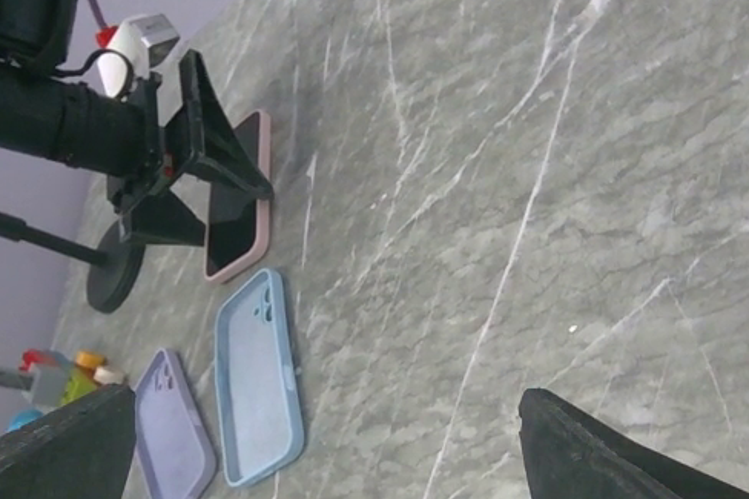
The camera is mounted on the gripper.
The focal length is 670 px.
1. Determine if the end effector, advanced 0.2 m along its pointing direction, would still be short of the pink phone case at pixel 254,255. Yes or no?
Yes.
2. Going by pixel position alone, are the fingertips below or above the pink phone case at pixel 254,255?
Below.
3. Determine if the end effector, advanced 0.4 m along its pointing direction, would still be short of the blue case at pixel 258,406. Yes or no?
No.
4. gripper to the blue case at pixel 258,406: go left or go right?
Left.
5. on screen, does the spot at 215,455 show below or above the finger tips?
Below.
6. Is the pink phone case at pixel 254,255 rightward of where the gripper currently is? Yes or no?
No.
